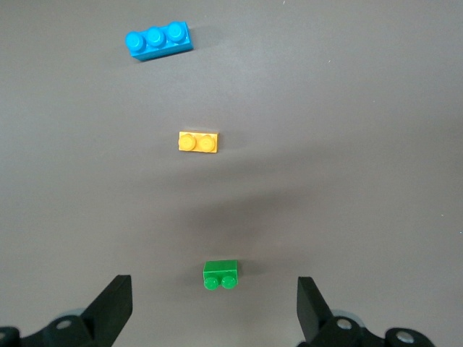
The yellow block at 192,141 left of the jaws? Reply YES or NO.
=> YES
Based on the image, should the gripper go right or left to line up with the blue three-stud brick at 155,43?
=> Left
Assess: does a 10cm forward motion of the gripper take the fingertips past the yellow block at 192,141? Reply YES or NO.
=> NO
